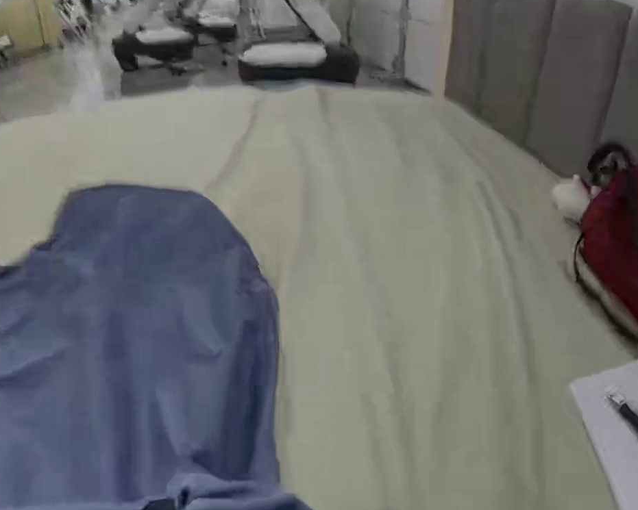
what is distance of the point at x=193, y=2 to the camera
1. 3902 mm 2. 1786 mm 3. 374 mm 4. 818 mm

1. 3902 mm

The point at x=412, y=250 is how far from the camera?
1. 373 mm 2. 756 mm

1. 373 mm

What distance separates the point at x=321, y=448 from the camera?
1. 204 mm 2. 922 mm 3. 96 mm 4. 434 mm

1. 204 mm

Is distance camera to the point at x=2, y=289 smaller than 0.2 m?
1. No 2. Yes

1. No

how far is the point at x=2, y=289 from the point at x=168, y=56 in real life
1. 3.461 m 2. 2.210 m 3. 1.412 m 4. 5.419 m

1. 3.461 m

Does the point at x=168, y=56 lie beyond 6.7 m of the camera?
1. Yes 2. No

2. No

